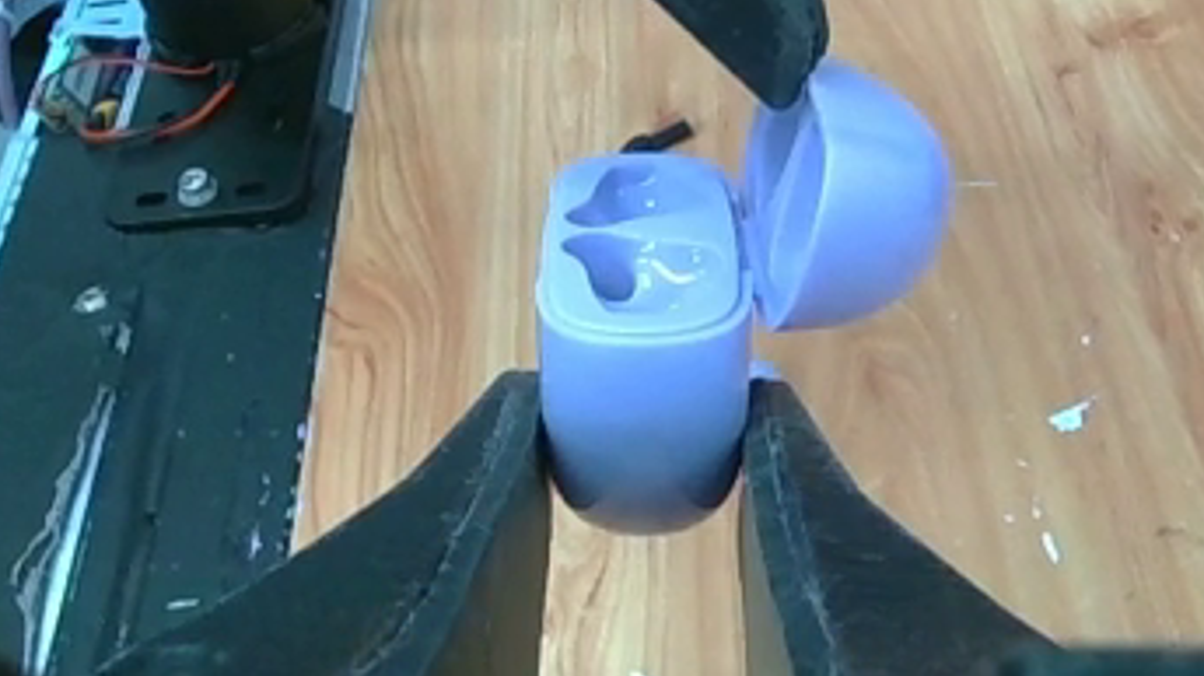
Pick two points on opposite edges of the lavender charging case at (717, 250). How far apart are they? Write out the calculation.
Actual size: about 4.5 cm
Edge pixels: (550, 439), (870, 78)
Size in the image = sqrt((870 - 550)^2 + (439 - 78)^2) = 482 px
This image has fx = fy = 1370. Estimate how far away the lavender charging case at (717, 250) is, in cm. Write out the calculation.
Depth = focal length * actual size / size in the image = 1370 * 4.5 / 482 = 12.8 cm
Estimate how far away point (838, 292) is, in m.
0.125
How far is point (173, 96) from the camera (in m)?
0.501
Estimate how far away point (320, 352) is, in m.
0.431
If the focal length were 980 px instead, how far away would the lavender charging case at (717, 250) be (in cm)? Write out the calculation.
Depth = focal length * actual size / size in the image = 980 * 4.5 / 482 = 9.1 cm
